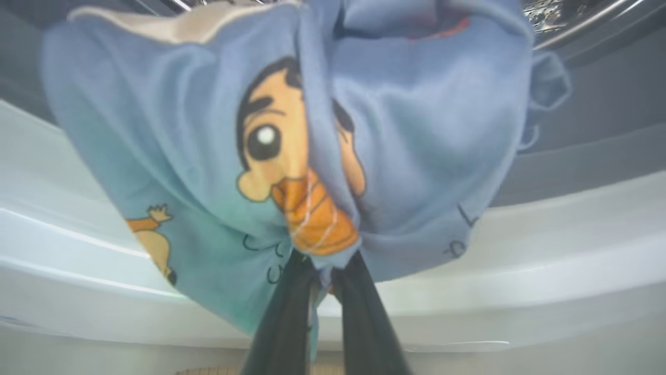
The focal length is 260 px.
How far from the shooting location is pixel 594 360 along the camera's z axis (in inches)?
14.88
